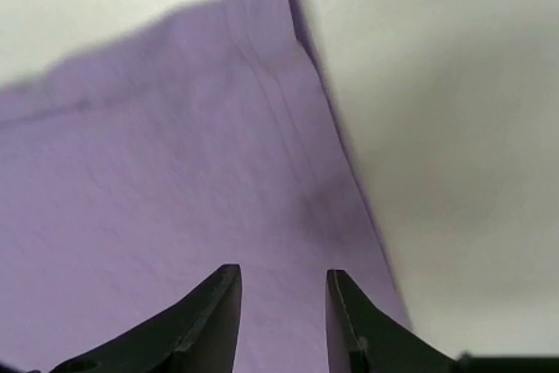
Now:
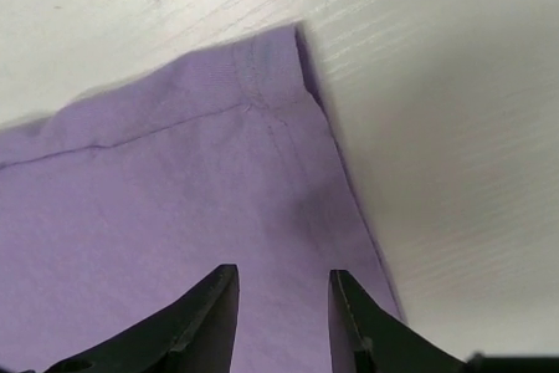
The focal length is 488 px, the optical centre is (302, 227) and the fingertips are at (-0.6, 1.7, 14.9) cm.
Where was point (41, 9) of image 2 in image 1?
out of view
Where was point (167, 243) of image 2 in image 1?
[159, 209]
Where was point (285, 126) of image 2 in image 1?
[276, 82]
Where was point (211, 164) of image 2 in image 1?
[203, 123]
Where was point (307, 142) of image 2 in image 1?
[298, 98]
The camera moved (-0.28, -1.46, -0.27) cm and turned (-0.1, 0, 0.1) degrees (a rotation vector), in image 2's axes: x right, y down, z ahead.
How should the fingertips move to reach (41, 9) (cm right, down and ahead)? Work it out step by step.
In image 1: out of view, so can't triangulate
Estimated depth ≈ 15.6 cm
Right of the camera ≈ -8.5 cm
Down from the camera ≈ -7.1 cm
From the fingertips = (right, down, depth) - fingertips = (-8.5, -7.1, 15.6) - (-0.6, 1.7, 14.9) = (-7.9, -8.8, 0.7) cm
Is that point where the fingertips would close? no
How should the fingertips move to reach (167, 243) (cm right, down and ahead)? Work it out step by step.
In image 1: (159, 209)
Lens distortion: small
With the camera's turn undone = (159, 209) rotated by (0.1, 0, -0.1) degrees = (159, 208)
Disparity in y = 208 - 243 = -35 px
Pixels from centre = 208 - 227 = -19 px
Depth = (focal length * move down - pixels from centre * move ahead) / disparity = (488 * (-1.46) - (-19) * (-0.27)) / (-35) = (-712.48 - 5.13) / (-35) = -717.61 / (-35) = 20.5 cm
Right of the camera = (x - centre x) * depth / focal length = (167 - 302) * 20.5 / 488 = -5.7 cm
Down from the camera = (y - centre y) * depth / focal length = (243 - 227) * 20.5 / 488 = 0.7 cm
From the fingertips = (right, down, depth) - fingertips = (-5.7, 0.7, 20.5) - (-0.6, 1.7, 14.9) = (-5.1, -1.0, 5.6) cm
Is that point where the fingertips would close? no
